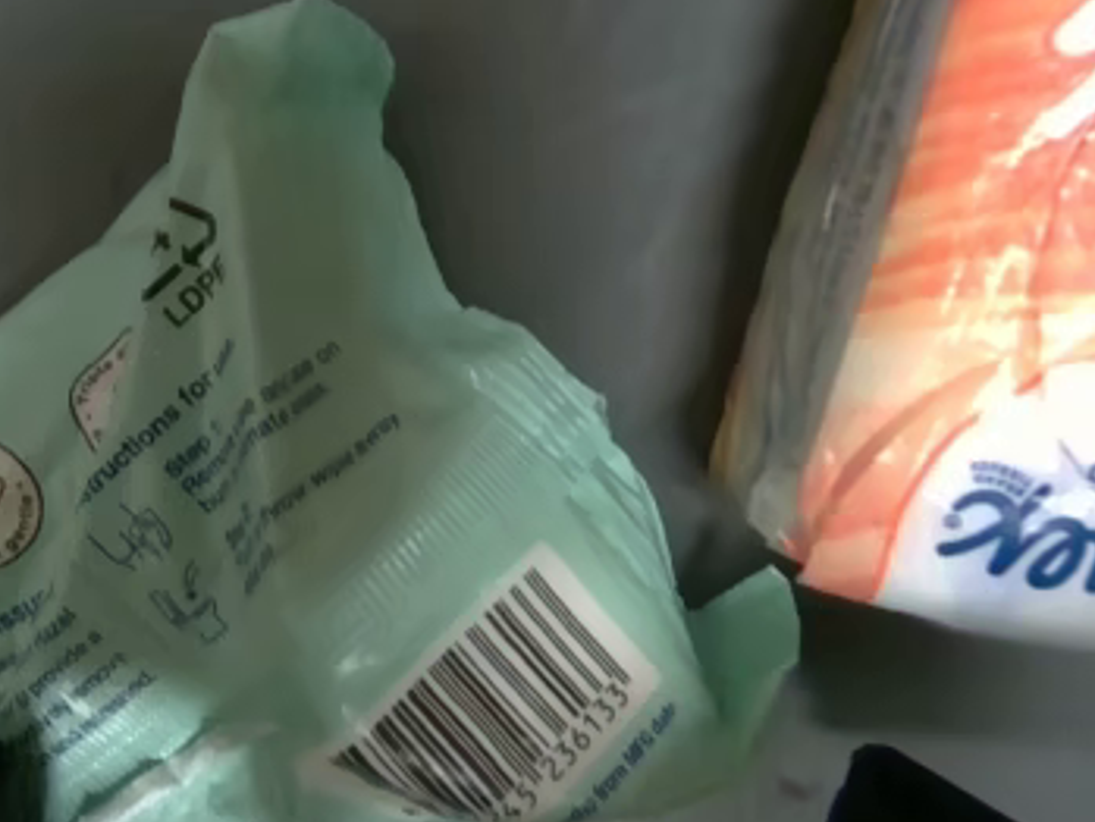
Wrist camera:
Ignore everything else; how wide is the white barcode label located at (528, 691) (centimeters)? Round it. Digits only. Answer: 2
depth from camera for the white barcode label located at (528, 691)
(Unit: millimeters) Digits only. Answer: 85
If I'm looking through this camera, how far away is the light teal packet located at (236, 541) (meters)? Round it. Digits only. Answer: 0.09
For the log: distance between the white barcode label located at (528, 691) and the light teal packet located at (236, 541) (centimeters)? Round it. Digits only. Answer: 3
